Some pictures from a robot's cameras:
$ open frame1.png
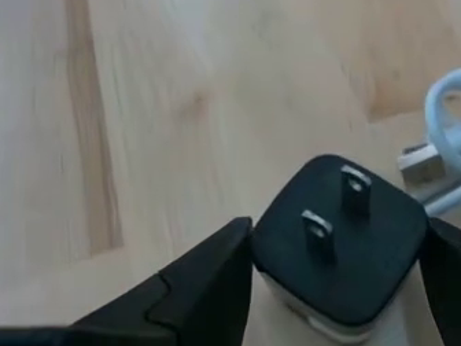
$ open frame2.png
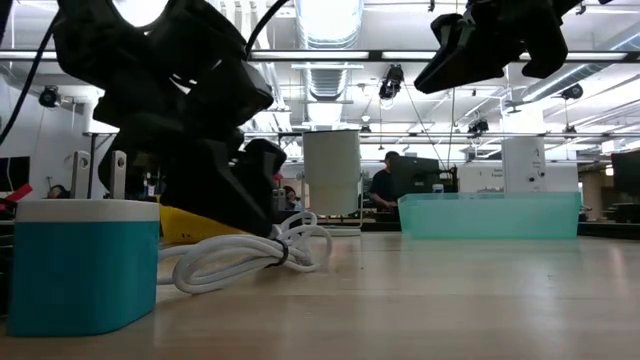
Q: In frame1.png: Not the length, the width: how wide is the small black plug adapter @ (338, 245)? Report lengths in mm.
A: Approx. 32 mm.
